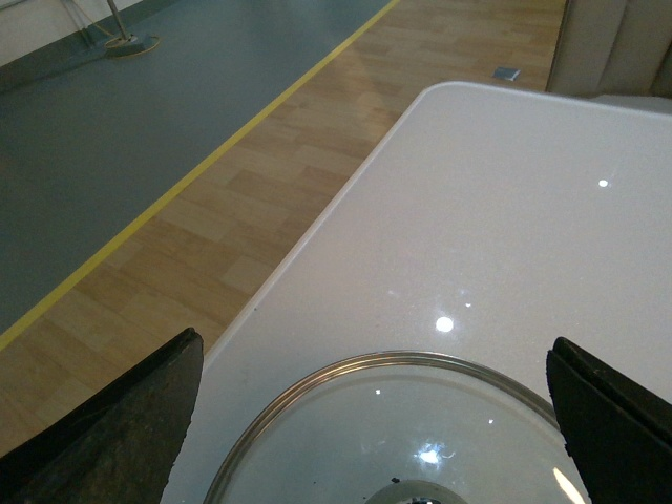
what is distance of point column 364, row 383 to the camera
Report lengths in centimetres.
28.4 cm.
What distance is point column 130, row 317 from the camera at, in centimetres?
128.1 cm.
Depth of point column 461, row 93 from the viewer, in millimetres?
527 mm.
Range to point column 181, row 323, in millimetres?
1249 mm.
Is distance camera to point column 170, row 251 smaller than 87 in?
Yes.
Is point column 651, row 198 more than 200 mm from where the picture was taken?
Yes.
